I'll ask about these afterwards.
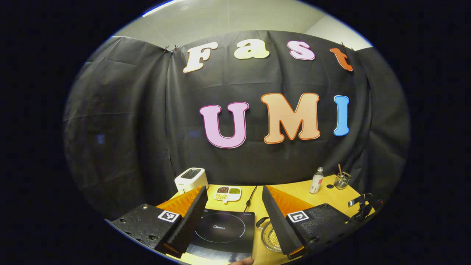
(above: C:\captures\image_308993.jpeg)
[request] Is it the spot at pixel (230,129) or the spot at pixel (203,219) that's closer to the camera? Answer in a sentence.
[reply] Depth-wise, of the spot at pixel (230,129) and the spot at pixel (203,219), the nearer is the spot at pixel (203,219).
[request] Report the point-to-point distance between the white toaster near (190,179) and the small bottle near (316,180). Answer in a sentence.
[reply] The vector from the white toaster near (190,179) to the small bottle near (316,180) has a length of 65.9 cm.
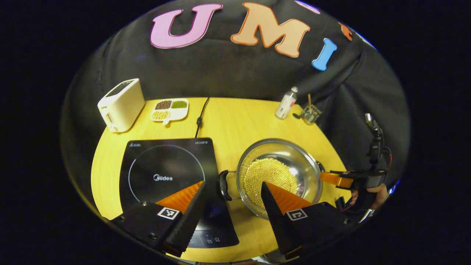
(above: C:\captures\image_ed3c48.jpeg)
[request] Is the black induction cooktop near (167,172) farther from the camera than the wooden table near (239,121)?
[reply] no
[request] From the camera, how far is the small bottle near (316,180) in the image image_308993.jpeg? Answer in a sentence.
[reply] The small bottle near (316,180) in the image image_308993.jpeg is at a depth of 46.2 cm.
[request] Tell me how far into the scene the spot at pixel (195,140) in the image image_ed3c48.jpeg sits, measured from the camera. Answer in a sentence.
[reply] The scene depth at the spot at pixel (195,140) in the image image_ed3c48.jpeg is 30.9 cm.
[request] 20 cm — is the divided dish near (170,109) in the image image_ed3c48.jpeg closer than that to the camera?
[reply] no
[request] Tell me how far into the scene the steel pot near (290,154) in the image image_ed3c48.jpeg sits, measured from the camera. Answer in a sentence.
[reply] From the lens, the steel pot near (290,154) in the image image_ed3c48.jpeg is about 32.6 cm away.
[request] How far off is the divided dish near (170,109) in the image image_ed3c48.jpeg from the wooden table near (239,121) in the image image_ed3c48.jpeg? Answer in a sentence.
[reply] The segment joining the wooden table near (239,121) in the image image_ed3c48.jpeg and the divided dish near (170,109) in the image image_ed3c48.jpeg has a length of 29.7 cm.
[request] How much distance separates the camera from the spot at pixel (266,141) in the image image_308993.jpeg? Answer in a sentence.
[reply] The distance from the camera to the spot at pixel (266,141) in the image image_308993.jpeg is 63.5 cm.
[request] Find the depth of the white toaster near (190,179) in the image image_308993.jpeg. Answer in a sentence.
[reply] In camera coordinates, the white toaster near (190,179) in the image image_308993.jpeg has a depth of 53.9 cm.
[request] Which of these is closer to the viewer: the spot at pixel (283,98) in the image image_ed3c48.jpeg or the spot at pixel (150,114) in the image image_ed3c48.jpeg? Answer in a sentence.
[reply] Of the spot at pixel (283,98) in the image image_ed3c48.jpeg and the spot at pixel (150,114) in the image image_ed3c48.jpeg, the lower depth value goes to the spot at pixel (150,114) in the image image_ed3c48.jpeg.
